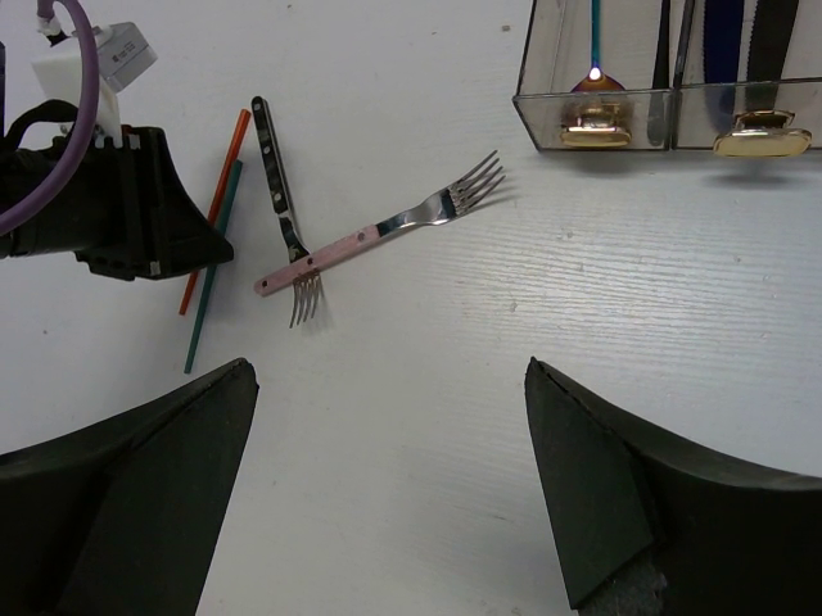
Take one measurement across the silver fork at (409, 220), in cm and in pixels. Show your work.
Physical size ≈ 16.7 cm
Edges: (303, 279), (501, 170)
Size in pixels = √((501 - 303)² + (279 - 170)²) = 226 px
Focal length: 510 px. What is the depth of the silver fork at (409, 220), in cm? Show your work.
Depth = focal length × physical size / size in pixels = 510 × 16.7 / 226 = 37.7 cm
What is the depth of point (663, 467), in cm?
7.3
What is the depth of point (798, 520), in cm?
4.7
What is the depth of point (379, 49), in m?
0.391
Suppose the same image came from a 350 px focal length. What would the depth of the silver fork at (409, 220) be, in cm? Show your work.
Depth = focal length × physical size / size in pixels = 350 × 16.7 / 226 = 25.9 cm
